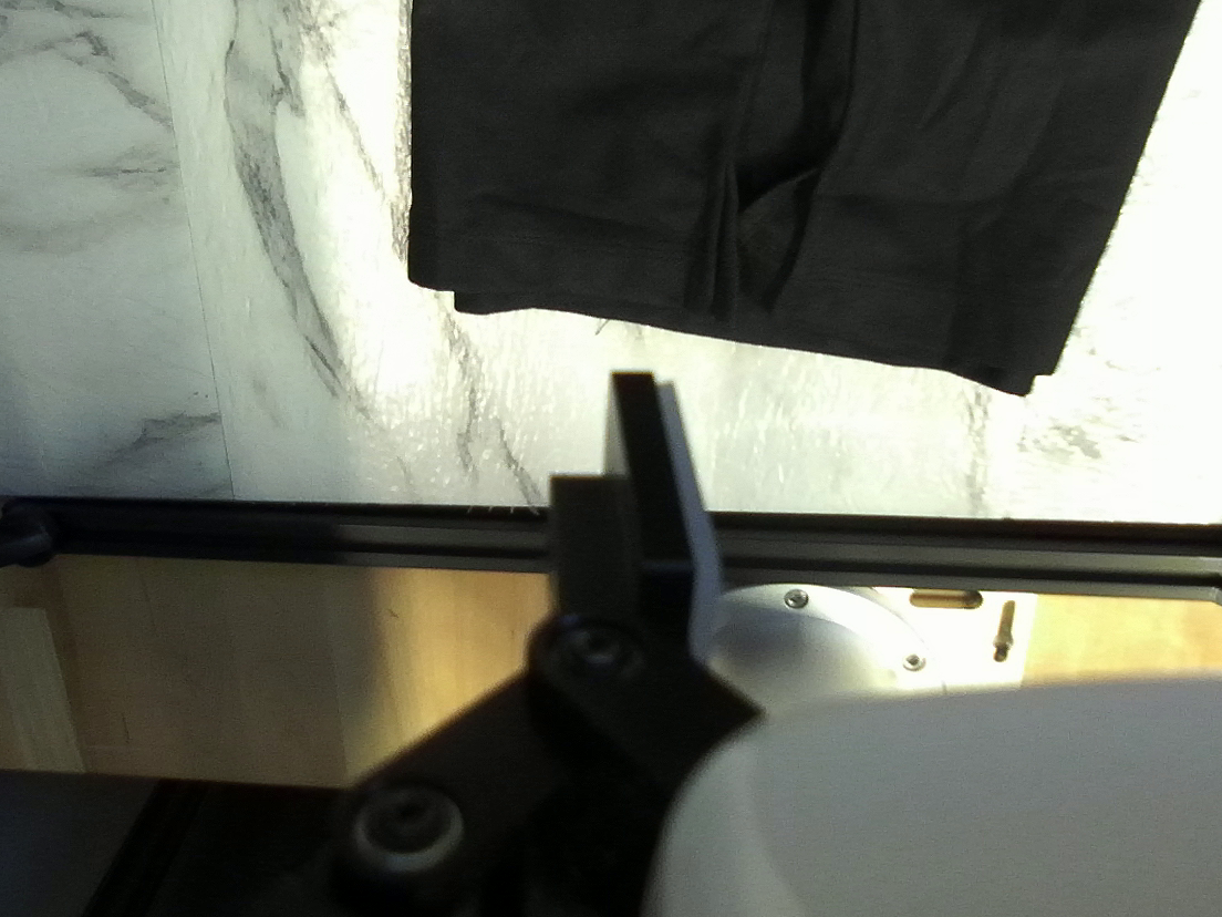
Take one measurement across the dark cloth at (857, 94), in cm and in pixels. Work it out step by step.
True span ≈ 23.7 cm
Edge pixels: (412, 91), (1160, 97)
Span in the image = sqrt((1160 - 412)^2 + (97 - 91)^2) = 748 px
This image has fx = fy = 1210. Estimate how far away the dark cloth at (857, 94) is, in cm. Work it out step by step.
Depth = focal length * true span / span in the image = 1210 * 23.7 / 748 = 38.3 cm
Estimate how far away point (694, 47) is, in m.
0.390
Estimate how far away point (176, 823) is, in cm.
88.2
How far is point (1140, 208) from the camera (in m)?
0.407
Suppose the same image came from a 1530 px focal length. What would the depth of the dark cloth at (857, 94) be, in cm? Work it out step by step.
Depth = focal length * true span / span in the image = 1530 * 23.7 / 748 = 48.5 cm
